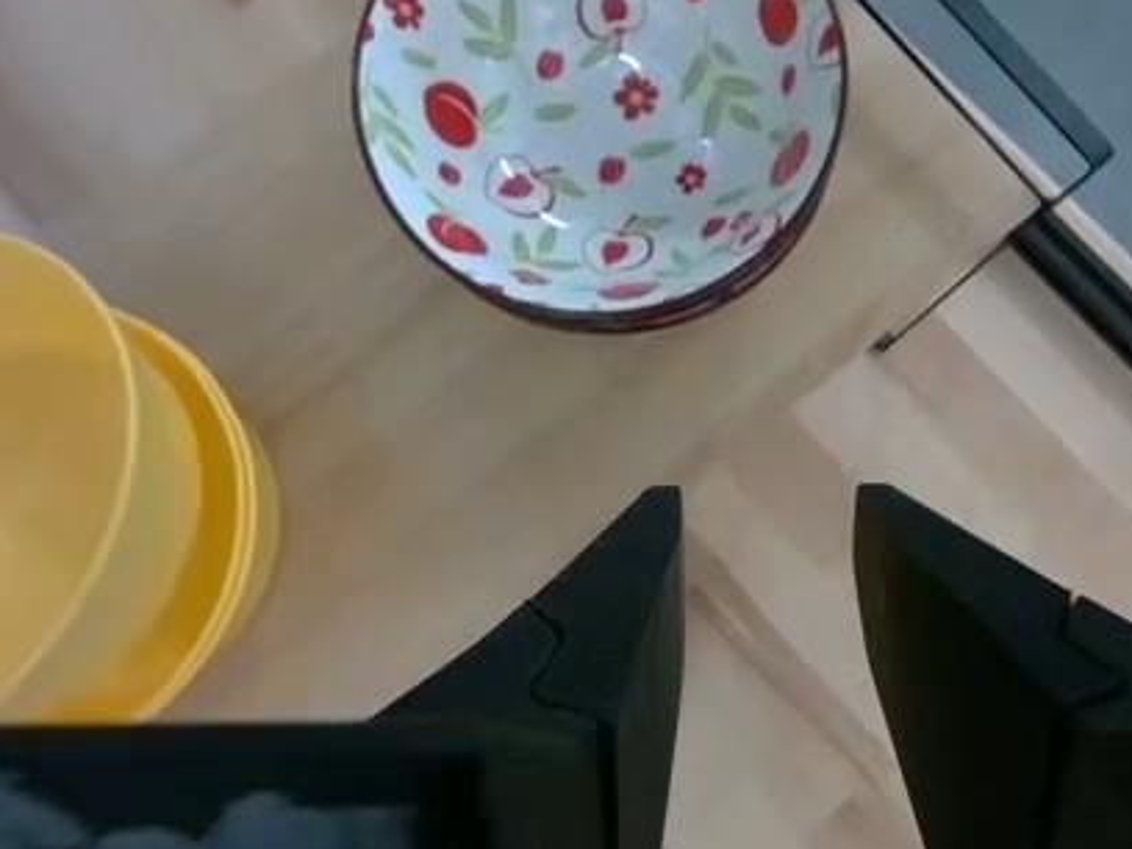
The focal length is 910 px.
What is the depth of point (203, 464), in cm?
22.7
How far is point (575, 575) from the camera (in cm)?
8.2
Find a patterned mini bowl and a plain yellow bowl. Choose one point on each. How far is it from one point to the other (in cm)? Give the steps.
Patterned mini bowl: pixel (600, 92), depth ≈ 26.3 cm
Plain yellow bowl: pixel (6, 442), depth ≈ 24.3 cm
Offset across the image ≈ 18.8 cm
Depth offset = 26.3 - 24.3 = 2.0 cm
Total distance = √(offset across the image² + depth offset²) = √(18.8² + 2.0²) = 18.9 cm
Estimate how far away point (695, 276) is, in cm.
21.8
